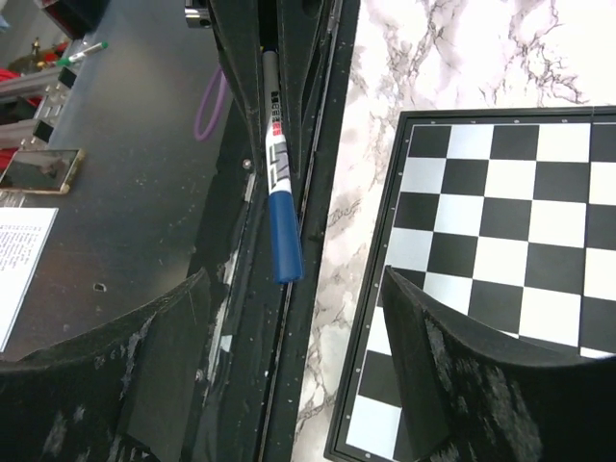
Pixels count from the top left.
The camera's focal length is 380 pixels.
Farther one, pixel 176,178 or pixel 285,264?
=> pixel 176,178
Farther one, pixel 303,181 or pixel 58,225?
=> pixel 58,225
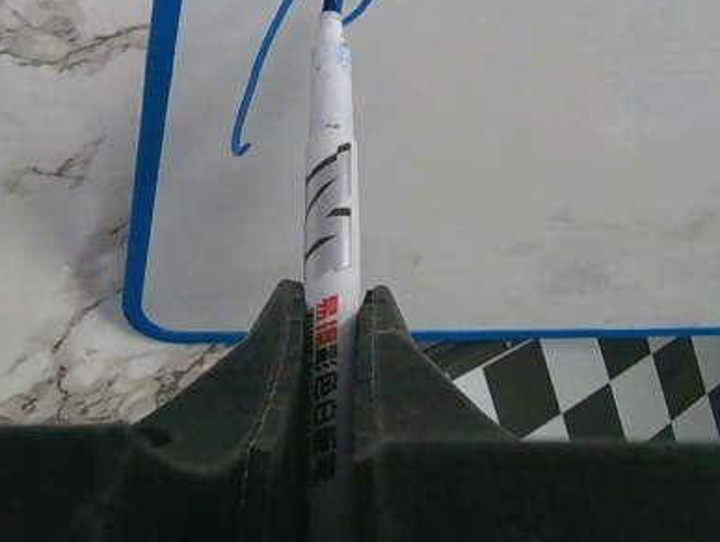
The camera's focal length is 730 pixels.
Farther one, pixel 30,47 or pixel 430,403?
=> pixel 30,47
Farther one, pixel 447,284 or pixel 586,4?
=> pixel 447,284
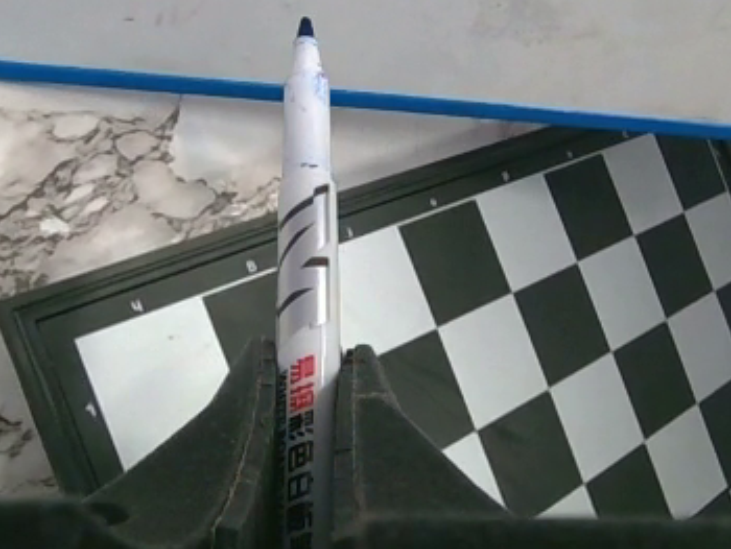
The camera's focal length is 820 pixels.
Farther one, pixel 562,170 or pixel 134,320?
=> pixel 562,170
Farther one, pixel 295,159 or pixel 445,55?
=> pixel 445,55
